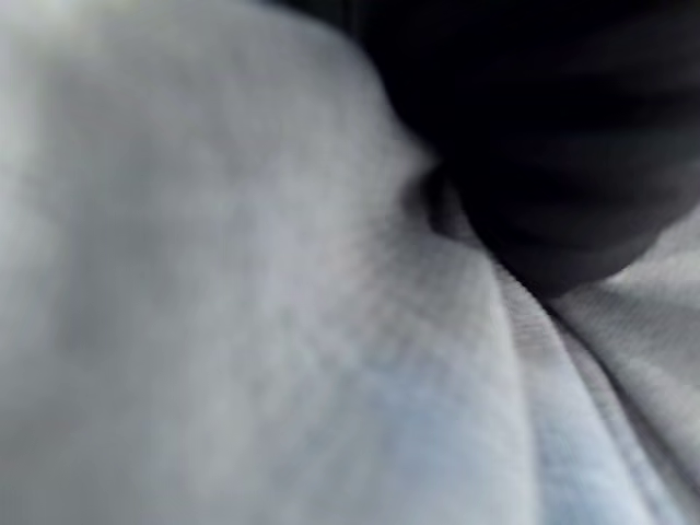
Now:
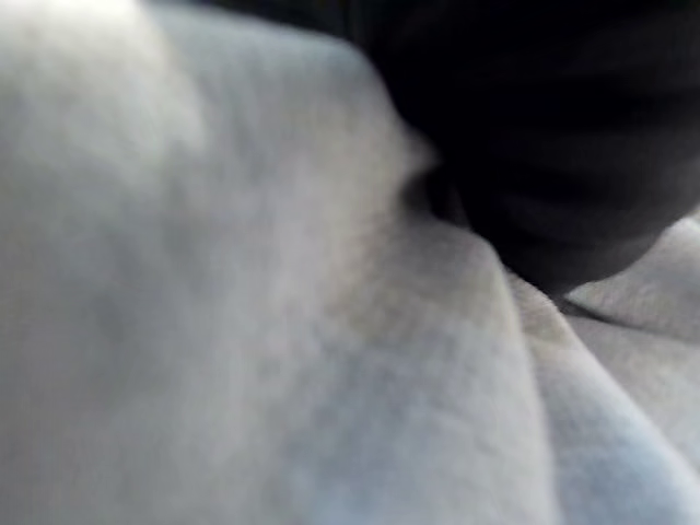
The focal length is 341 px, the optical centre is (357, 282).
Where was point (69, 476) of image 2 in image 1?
out of view
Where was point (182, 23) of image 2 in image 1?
out of view
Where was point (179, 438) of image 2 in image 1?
out of view
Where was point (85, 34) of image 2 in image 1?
out of view
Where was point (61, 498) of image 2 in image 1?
out of view
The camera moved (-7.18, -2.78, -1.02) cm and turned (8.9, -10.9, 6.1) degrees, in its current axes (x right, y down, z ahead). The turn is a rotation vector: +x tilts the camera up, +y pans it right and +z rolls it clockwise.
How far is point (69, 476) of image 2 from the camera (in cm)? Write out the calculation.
In image 1: out of view, so can't triangulate
Estimated depth ~ 4.6 cm
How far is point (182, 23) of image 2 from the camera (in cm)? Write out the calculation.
In image 1: out of view, so can't triangulate
Estimated depth ~ 5.4 cm
